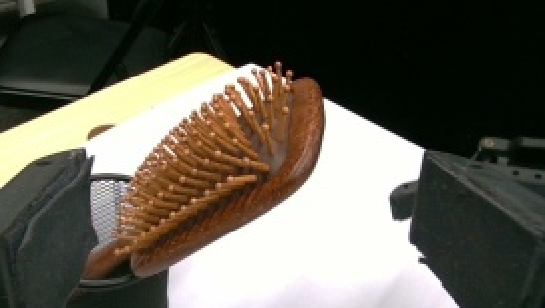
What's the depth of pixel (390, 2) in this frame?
116.7 cm.
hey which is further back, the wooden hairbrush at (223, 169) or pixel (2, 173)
Pixel (2, 173).
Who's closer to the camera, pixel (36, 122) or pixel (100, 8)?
Pixel (36, 122).
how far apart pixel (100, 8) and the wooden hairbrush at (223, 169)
223.4 cm.
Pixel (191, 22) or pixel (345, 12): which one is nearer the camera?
Pixel (345, 12).
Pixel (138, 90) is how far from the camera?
57.7 cm.
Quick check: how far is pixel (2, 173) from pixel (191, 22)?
121.9 cm.
